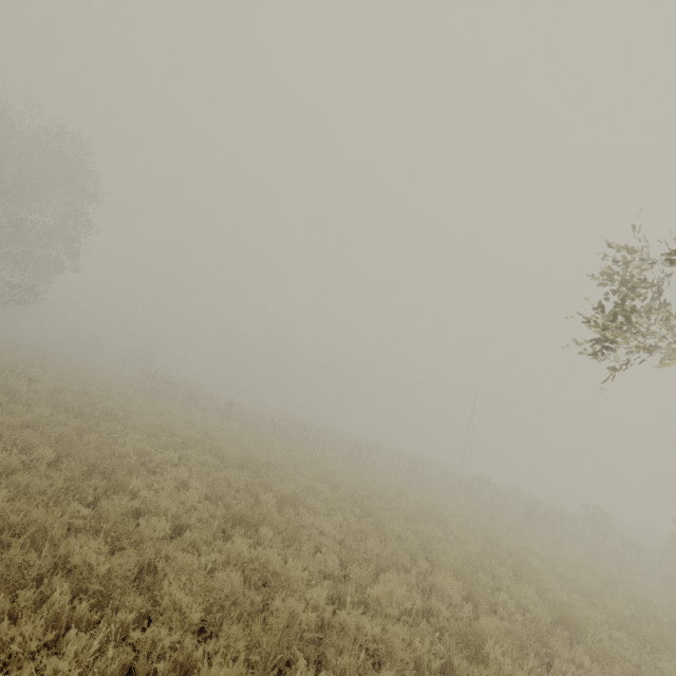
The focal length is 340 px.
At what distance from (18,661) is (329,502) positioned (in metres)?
8.69

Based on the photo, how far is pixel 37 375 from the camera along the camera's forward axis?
17.5m

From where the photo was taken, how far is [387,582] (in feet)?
21.0

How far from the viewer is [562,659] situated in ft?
18.9

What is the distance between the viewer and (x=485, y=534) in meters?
13.3

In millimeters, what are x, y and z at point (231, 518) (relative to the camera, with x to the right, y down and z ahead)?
(-2303, 3907, 7332)

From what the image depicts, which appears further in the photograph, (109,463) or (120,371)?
(120,371)

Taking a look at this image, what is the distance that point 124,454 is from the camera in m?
9.23

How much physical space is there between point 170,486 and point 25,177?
27.4 meters

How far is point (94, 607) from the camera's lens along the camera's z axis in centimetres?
419

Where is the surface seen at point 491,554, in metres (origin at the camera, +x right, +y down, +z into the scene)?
(5.18, 7.28, 11.39)

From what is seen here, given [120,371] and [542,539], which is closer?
[542,539]

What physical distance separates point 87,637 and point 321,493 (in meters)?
8.46

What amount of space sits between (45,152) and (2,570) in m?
32.9

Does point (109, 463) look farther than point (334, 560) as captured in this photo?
Yes

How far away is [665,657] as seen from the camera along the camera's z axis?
23.5ft

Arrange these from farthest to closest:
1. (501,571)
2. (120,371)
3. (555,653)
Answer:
(120,371)
(501,571)
(555,653)

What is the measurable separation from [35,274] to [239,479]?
1163 inches

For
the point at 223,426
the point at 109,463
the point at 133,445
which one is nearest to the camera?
the point at 109,463

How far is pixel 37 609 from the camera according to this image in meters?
3.84

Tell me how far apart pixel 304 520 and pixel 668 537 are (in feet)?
87.0

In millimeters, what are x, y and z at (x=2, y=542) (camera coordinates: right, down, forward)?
(-4387, 2674, 4422)
